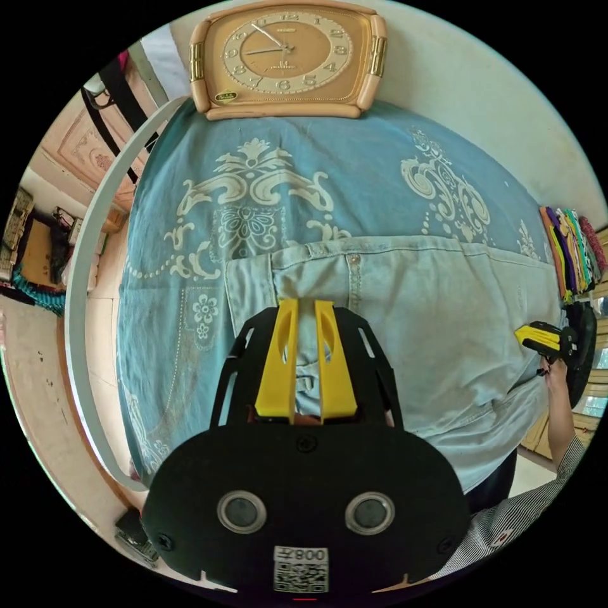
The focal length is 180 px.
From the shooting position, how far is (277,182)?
26.7cm

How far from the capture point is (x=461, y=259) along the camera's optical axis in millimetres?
269

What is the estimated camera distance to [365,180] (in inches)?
10.79

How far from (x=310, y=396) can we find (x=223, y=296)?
18.6 cm

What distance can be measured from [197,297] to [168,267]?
8.9 cm

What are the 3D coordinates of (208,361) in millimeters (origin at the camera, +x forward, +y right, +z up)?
(242, -148, -80)

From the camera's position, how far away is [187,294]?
0.814 feet

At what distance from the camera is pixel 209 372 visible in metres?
0.24

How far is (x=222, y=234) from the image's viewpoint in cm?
25.6

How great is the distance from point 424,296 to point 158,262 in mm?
468

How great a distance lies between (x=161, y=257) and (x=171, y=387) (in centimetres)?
23.0

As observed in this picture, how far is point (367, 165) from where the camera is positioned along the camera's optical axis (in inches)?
10.90

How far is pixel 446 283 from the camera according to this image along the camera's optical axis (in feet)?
0.86

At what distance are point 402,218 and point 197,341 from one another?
40.5 cm

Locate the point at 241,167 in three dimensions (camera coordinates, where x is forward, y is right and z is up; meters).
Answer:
(0.268, -0.125, 0.275)

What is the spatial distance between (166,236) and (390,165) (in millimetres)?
472

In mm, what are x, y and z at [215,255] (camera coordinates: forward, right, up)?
(254, -143, 85)

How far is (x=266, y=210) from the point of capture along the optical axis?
0.867 feet
